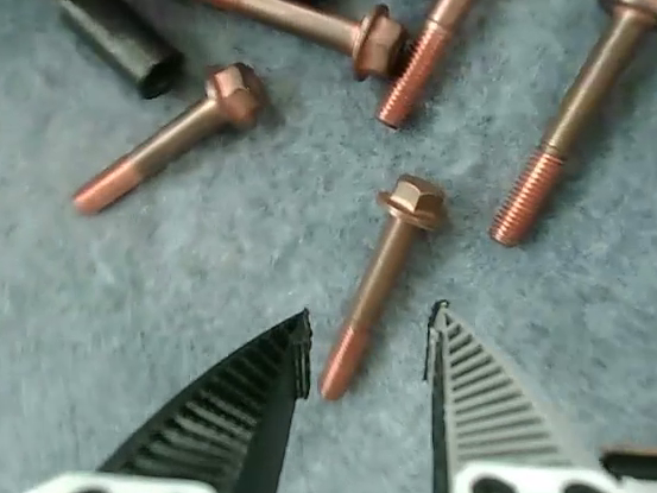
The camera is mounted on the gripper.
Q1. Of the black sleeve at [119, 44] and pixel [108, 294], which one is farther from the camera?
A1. pixel [108, 294]

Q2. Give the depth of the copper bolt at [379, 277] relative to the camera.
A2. 15.5 cm

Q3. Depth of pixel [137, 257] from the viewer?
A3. 18.4 cm

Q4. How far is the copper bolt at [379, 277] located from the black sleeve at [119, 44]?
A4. 10.1 cm

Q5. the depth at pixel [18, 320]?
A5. 20.3 cm

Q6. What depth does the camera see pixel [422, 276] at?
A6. 16.1 cm

